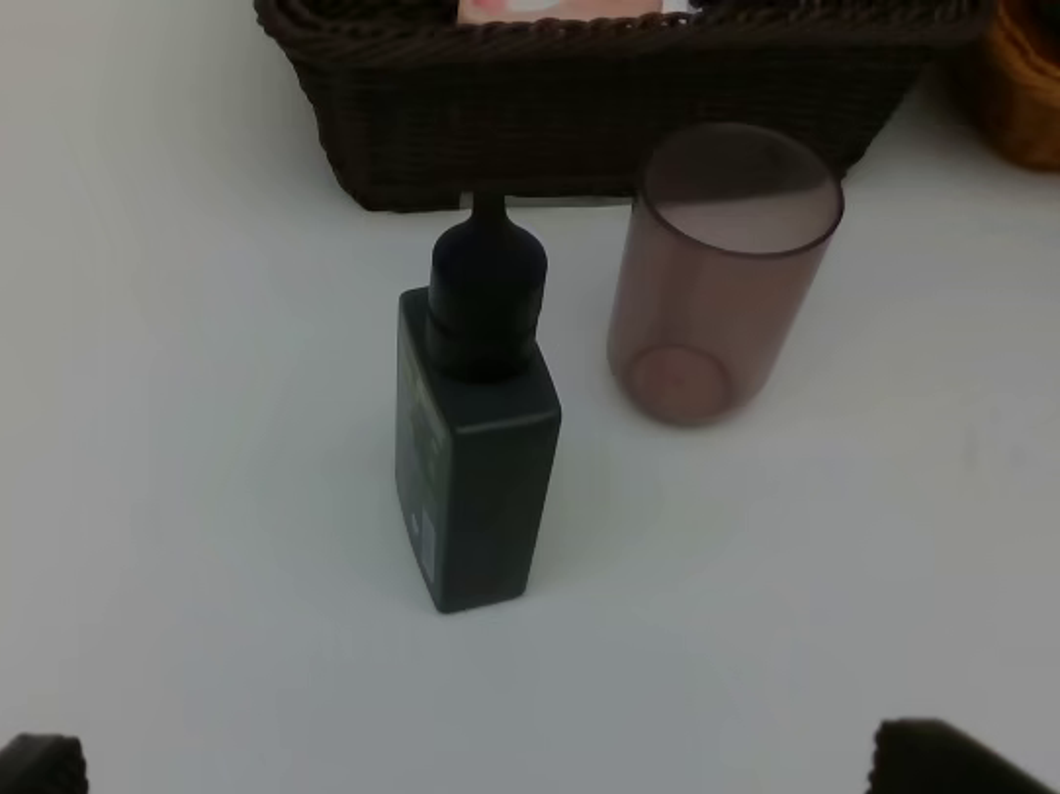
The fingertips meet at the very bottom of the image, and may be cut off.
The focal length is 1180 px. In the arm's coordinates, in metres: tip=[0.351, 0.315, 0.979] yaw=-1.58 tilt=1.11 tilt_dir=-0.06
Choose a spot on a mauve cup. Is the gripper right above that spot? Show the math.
Mauve cup: at (736, 216)
Going straight down, the gripper lands: below the image
Offset right in the image ≈ 0.113 m
Offset up in the image ≈ 0.278 m
Image right, in the arm's axes = (cos(yaw), sin(yaw)) = (cos(-1.58), sin(-1.58)) = (-0.009, -1.000)
Image up, in the arm's axes = (-sin(yaw), cos(yaw)) = (1.000, -0.009)
Move = offset right × image right + offset up × image up = 0.113 × (-0.009, -1.000) + 0.278 × (1.000, -0.009) = (0.277, -0.116) m
Target = tip + move = (0.351, 0.315) + (0.277, -0.116) = (0.628, 0.199) m
Distance to move = √(0.277² + (-0.116)²) = 0.300 m
Lined up (within 0.02 m)? 0.300 ≥ 0.02, so no
